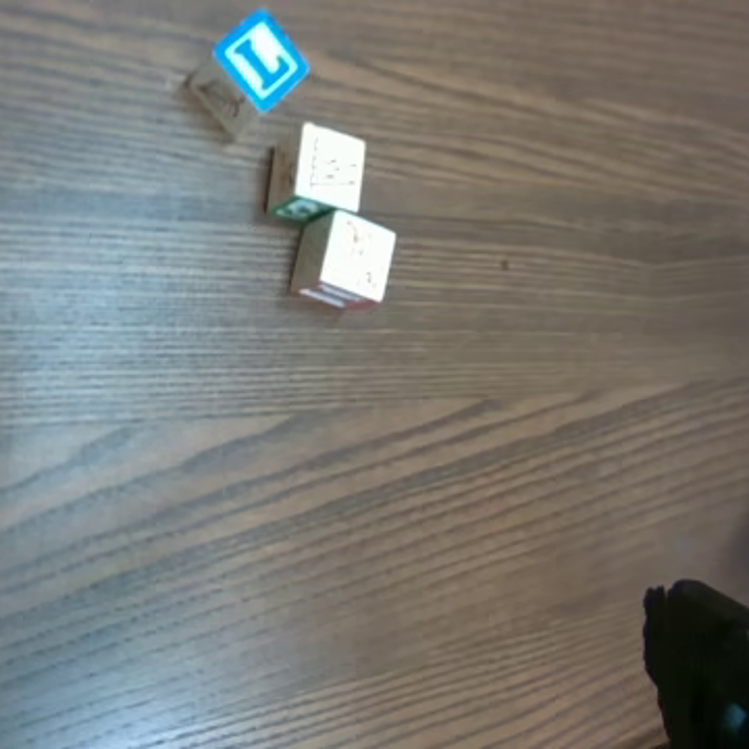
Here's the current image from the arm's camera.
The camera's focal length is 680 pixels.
[request] Check: the blue block @ column 259, row 55 lies to the left of the end effector?
[reply] Yes.
[request] Compute the distance along the gripper's forward axis from the finger tips to the blue block @ column 259, row 55. A rough figure will do. Don't use digits.
[reply] Two hundred thirteen millimetres.
[request] End effector frame, image vertical: up or down toward the blue block @ column 259, row 55?
[reply] Up.
